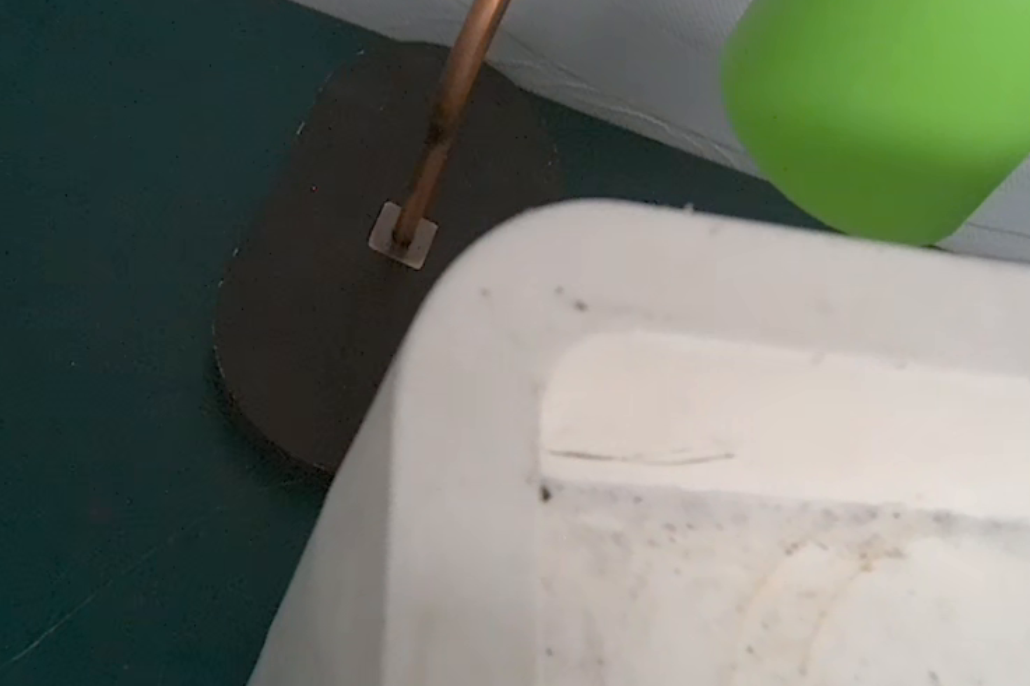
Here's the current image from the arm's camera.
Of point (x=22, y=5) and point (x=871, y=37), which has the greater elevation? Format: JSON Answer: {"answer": "point (x=871, y=37)"}
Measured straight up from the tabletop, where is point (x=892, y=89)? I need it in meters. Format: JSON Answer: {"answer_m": 0.21}
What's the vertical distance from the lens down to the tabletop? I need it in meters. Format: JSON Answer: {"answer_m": 0.35}
